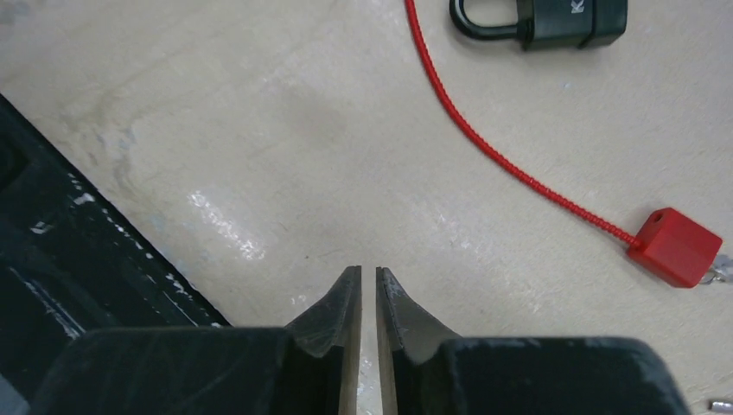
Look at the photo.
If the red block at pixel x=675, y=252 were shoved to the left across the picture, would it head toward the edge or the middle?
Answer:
The middle.
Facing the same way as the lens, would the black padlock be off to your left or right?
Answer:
Right.
